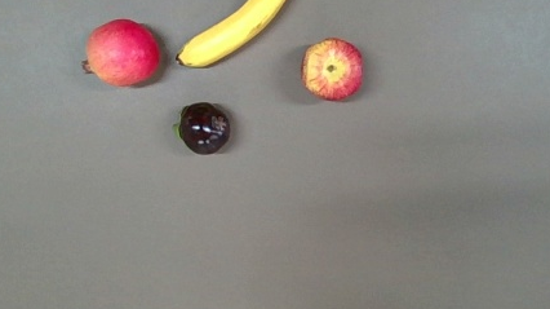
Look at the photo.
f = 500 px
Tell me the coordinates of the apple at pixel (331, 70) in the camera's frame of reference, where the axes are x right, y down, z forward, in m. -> 0.057, -0.091, 0.552
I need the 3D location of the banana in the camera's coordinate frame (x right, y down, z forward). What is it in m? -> -0.045, -0.142, 0.570
